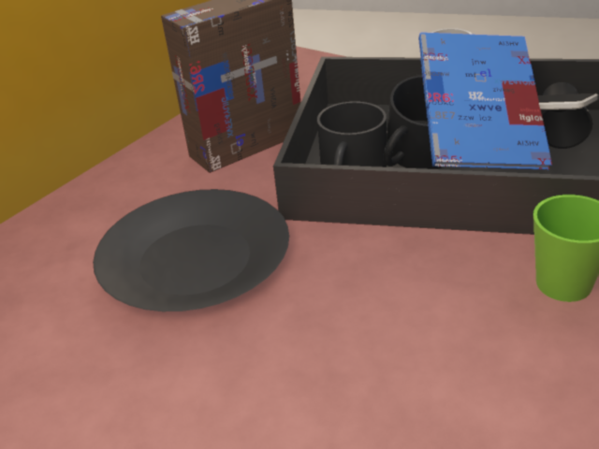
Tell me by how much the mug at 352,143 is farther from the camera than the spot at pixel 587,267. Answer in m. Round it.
Taking the spot at pixel 587,267 as the reference, the mug at 352,143 is farther away by 0.18 m.
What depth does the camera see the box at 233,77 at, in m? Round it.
The distance between the lens and the box at 233,77 is 0.90 m.
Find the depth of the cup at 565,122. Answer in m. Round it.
Along the camera's viewing axis, the cup at 565,122 is 0.95 m out.
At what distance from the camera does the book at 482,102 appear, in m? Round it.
The camera sees the book at 482,102 at a depth of 0.83 m.
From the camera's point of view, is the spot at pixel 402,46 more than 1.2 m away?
yes
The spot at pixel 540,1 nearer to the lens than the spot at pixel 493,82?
no
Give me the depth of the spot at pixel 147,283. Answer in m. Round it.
Along the camera's viewing axis, the spot at pixel 147,283 is 0.76 m out.
